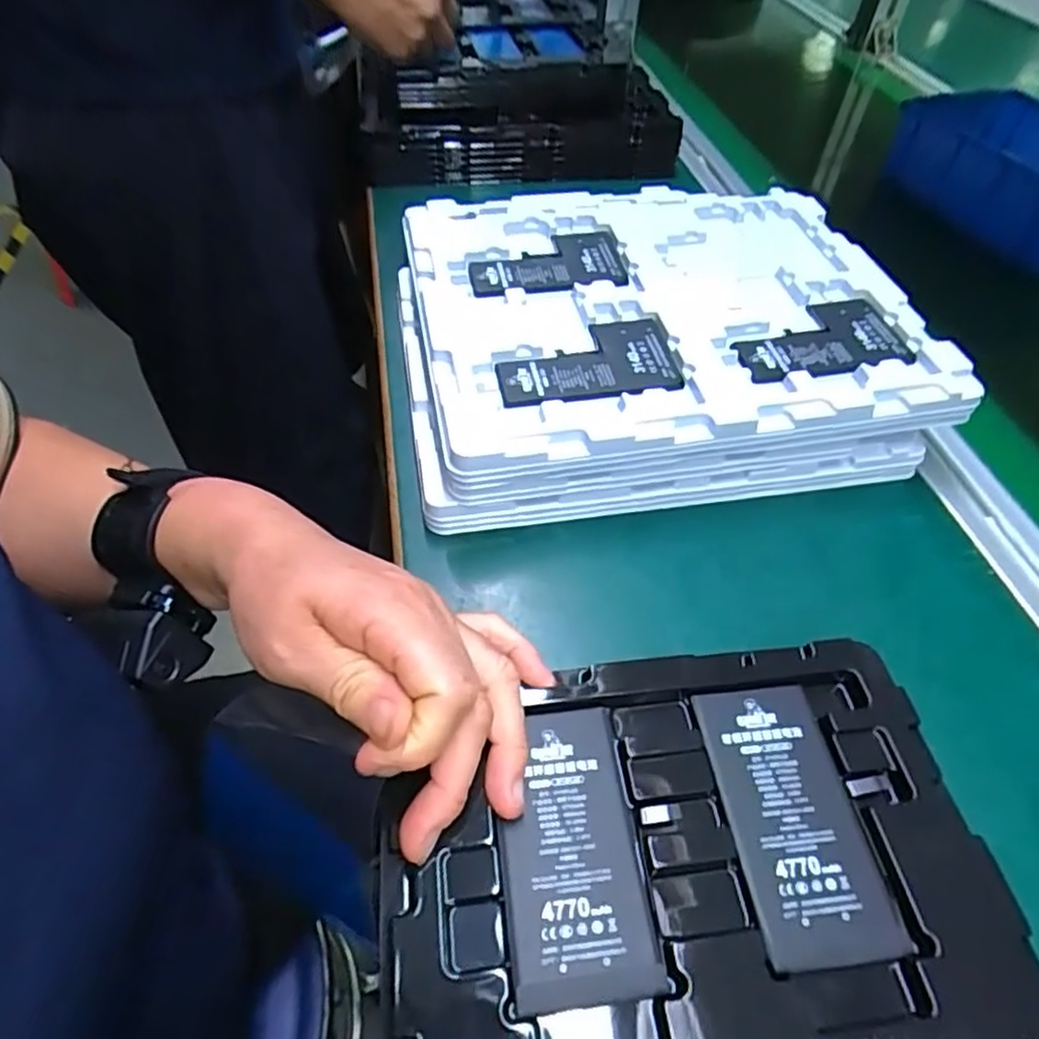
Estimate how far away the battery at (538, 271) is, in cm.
40.4
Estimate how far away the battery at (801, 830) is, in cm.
25.2
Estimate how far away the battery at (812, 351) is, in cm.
36.5
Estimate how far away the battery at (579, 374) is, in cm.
35.1
